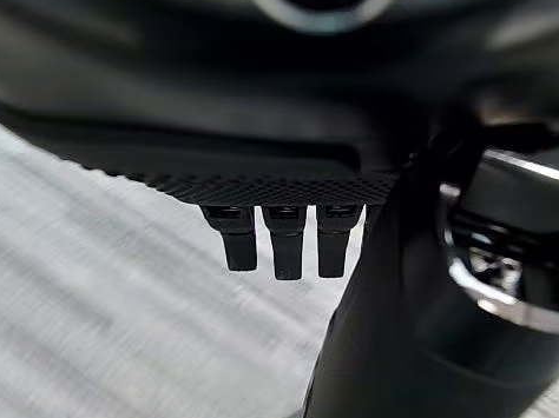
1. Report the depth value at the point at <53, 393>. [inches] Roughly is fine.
Approx. 22 in.
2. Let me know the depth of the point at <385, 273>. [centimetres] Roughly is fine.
Approx. 8 cm.
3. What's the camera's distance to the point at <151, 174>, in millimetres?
Approx. 83 mm.
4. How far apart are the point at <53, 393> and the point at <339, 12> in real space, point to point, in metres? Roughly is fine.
Approx. 0.68 m.
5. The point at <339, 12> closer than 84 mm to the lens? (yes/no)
Yes.
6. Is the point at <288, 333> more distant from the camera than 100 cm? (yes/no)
No.
